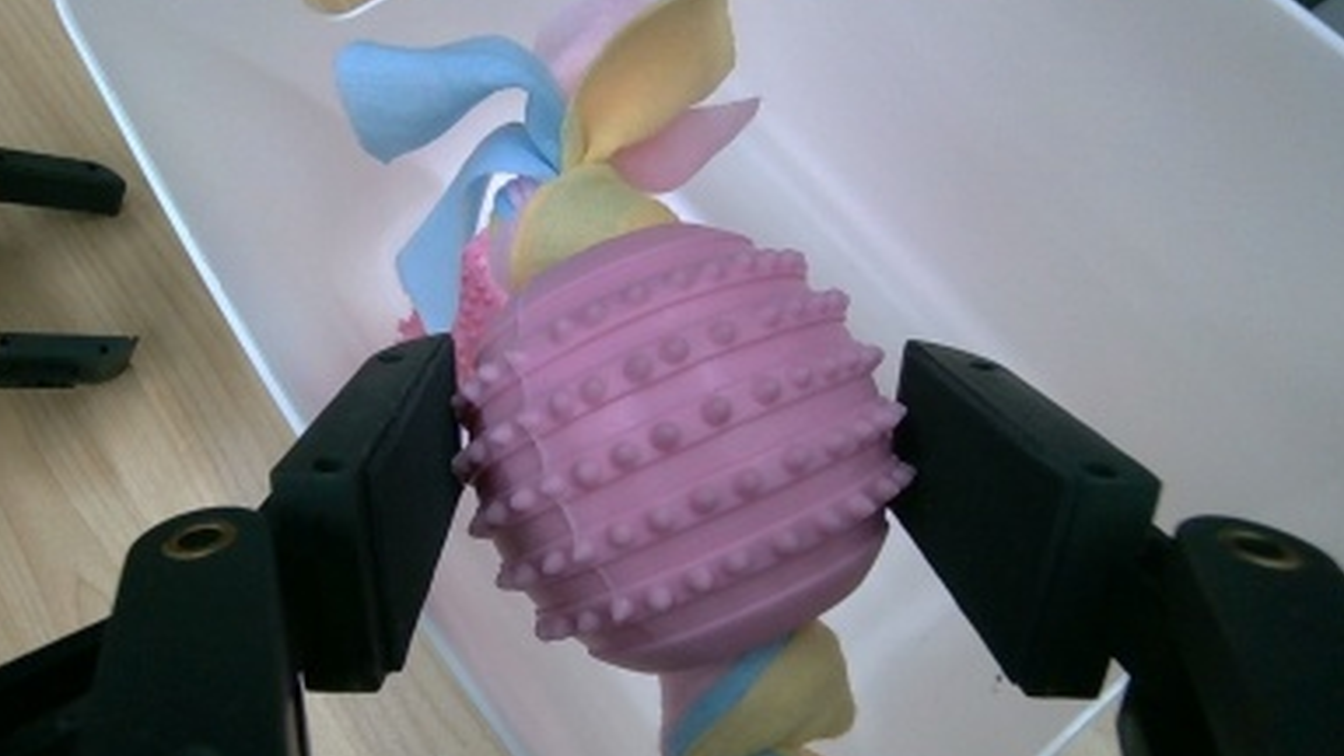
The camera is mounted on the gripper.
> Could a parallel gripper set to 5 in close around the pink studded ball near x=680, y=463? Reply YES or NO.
YES
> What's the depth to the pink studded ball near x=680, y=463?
79 mm
